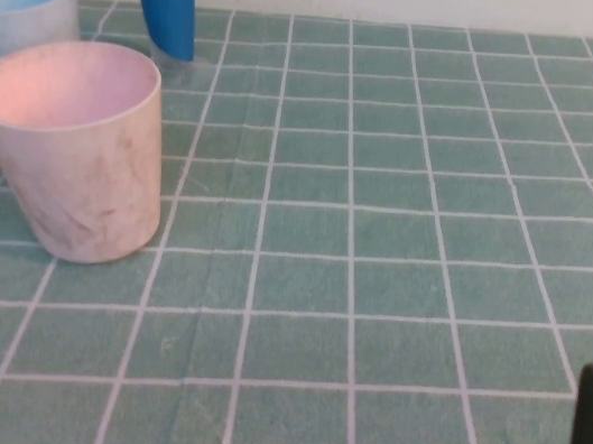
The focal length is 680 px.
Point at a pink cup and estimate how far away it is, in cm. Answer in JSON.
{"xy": [82, 148], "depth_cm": 25.9}
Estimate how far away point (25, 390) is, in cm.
26.3
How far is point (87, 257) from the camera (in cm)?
30.8
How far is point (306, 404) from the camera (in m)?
0.269
